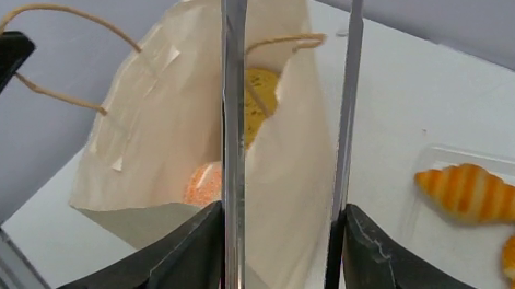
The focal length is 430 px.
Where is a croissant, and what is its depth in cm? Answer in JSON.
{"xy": [469, 193], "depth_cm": 53.4}
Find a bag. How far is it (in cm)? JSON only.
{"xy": [155, 131], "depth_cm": 45.6}
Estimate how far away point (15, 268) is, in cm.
69.7
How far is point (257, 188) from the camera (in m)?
0.369
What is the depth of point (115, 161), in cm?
39.4
